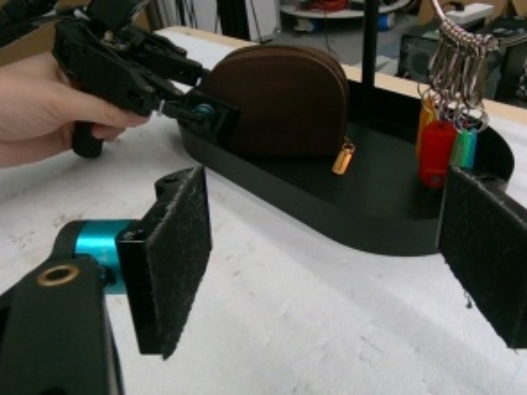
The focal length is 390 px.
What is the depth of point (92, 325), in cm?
6.0
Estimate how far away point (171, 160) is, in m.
0.340
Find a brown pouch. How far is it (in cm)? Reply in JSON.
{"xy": [284, 85], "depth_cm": 28.5}
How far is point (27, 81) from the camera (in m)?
0.261
